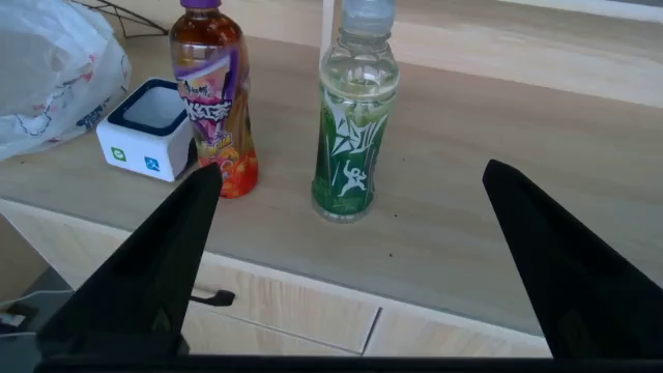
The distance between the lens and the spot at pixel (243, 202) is 39.1 centimetres.
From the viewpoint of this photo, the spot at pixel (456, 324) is 32.1 centimetres away.
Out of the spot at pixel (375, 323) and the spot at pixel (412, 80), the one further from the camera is the spot at pixel (412, 80).
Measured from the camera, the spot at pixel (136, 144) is 37.1 centimetres away.
